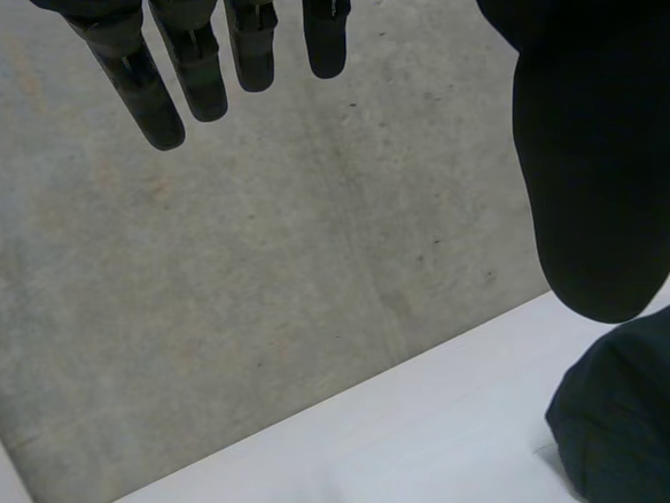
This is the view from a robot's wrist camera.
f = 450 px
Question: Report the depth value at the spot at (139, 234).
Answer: 25.5 inches.

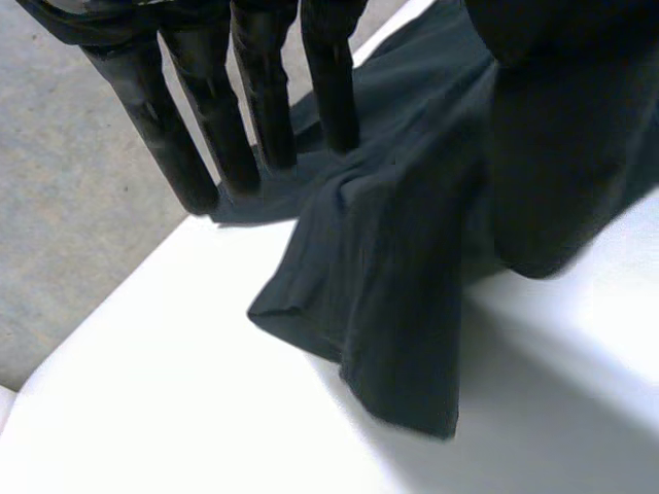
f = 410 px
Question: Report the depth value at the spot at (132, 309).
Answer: 23.3 inches.

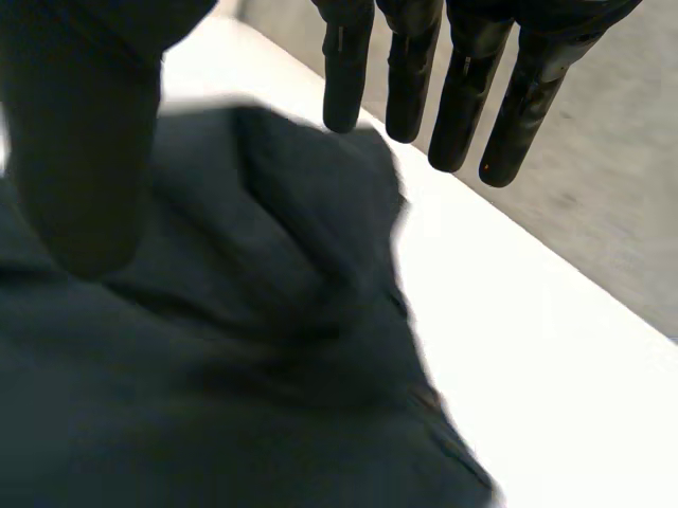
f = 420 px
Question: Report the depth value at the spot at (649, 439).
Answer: 17.4 inches.

